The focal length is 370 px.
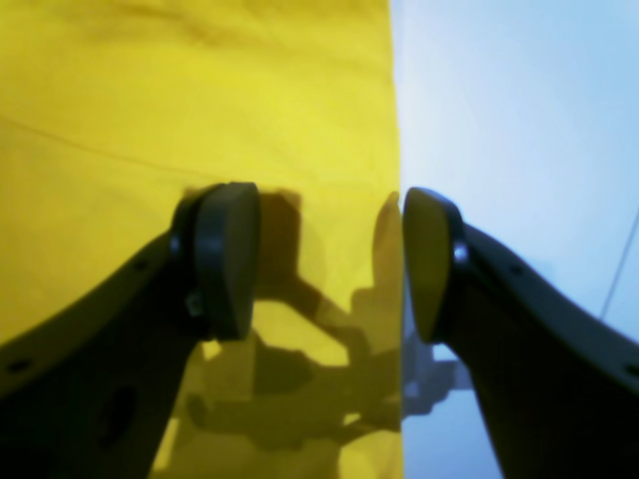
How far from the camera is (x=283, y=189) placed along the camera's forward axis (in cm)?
12.9

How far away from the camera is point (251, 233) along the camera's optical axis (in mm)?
108

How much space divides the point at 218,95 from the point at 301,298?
77 mm

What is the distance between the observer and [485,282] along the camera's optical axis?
0.241ft

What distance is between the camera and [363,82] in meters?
0.125

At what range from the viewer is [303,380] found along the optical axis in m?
0.143

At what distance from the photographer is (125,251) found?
0.422 ft

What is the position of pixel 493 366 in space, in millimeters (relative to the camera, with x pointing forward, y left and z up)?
(73, -35, -26)

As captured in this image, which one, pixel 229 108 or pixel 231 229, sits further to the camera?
pixel 229 108

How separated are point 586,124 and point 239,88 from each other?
0.421ft

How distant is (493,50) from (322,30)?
6.0cm

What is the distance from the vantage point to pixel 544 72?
129 millimetres

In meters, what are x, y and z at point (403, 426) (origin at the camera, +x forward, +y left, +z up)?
(0.151, -0.035, -0.078)

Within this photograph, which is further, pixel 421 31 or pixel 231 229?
pixel 421 31

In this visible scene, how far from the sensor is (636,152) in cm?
13.9

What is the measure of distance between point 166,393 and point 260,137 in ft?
0.273

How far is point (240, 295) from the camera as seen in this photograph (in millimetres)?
92

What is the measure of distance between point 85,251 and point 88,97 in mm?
51

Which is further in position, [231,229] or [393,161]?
[393,161]

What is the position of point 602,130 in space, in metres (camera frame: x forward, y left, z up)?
(0.136, -0.108, 0.042)

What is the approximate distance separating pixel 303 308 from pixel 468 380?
77 mm
